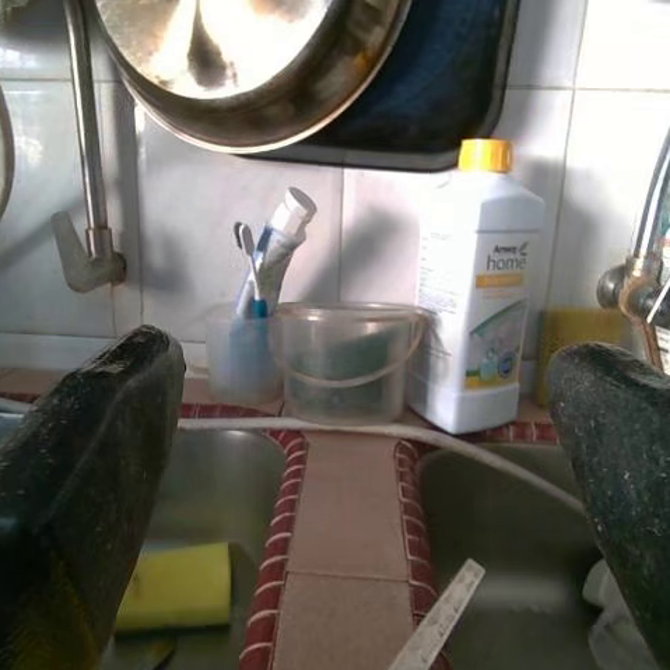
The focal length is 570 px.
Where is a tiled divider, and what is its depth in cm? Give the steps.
Pixel: (340, 516)
Edges: (289, 549), (406, 561)
Size in the image = √((406 - 289)² + (561 - 549)²) = 118 px
Real size ≈ 6.3 cm
Depth = focal length · real size / size in the image = 570 · 6.3 / 118 = 30.4 cm
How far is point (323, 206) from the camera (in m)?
0.505
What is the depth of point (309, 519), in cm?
33.3
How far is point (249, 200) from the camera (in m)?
0.508
